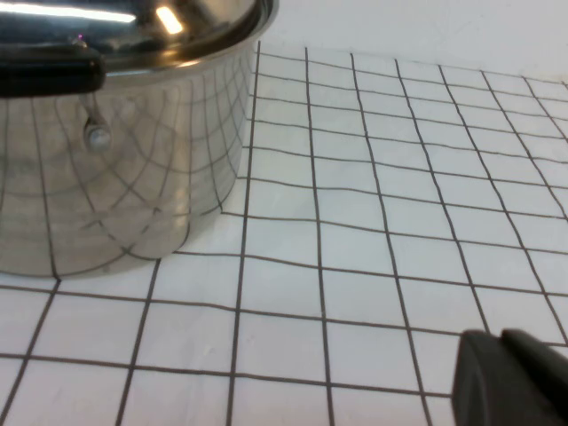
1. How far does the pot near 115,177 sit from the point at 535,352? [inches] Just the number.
7.5
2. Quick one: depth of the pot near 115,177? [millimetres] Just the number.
241
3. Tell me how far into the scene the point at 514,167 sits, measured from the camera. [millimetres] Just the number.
432
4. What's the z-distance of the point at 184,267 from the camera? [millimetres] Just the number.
301
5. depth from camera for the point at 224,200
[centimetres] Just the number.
33.9
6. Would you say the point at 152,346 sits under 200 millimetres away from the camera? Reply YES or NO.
NO
